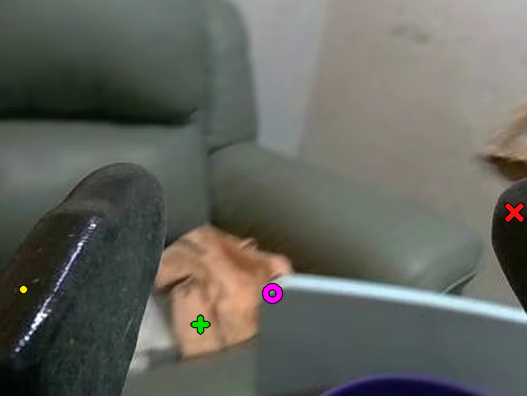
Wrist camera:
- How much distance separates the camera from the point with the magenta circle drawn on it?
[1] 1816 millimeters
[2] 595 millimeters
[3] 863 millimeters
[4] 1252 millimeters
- [2] 595 millimeters
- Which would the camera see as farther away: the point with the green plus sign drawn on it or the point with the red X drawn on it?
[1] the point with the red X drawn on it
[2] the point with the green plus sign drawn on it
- [2] the point with the green plus sign drawn on it
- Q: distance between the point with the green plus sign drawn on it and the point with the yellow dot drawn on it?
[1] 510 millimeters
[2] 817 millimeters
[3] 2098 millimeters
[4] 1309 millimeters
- [2] 817 millimeters
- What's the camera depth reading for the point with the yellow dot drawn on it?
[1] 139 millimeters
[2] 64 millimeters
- [2] 64 millimeters
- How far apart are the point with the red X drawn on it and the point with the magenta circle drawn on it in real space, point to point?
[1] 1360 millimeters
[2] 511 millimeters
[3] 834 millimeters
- [2] 511 millimeters
